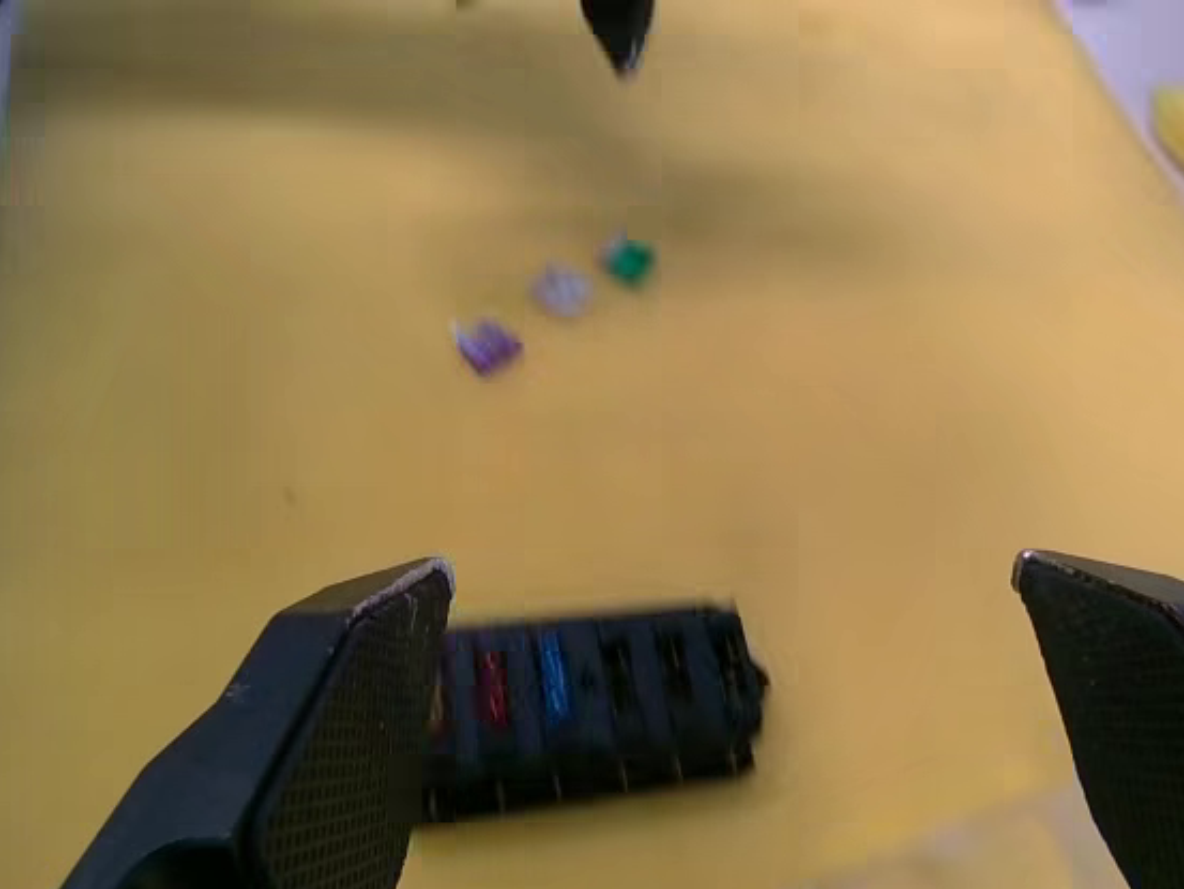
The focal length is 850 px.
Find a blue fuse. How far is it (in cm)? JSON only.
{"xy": [549, 643], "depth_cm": 21.1}
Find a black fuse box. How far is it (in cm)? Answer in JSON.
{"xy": [564, 707], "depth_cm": 20.3}
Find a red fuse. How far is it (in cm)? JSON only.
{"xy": [493, 669], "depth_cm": 20.3}
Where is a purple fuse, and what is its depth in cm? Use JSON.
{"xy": [487, 343], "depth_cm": 28.3}
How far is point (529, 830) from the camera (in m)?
0.216
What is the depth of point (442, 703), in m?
0.198
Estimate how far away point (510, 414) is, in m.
0.273
